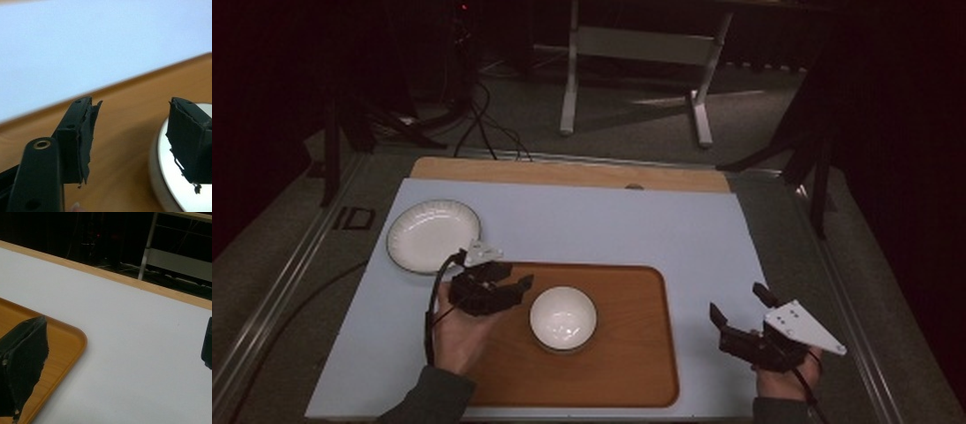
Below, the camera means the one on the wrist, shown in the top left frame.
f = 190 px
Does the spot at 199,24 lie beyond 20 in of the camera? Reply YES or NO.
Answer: NO
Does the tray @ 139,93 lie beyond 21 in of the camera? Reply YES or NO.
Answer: NO
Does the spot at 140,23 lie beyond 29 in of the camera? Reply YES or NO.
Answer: NO
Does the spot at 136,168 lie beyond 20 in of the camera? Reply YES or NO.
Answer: NO
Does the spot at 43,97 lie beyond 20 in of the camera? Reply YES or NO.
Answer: NO
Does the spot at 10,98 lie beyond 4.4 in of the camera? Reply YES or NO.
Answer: YES
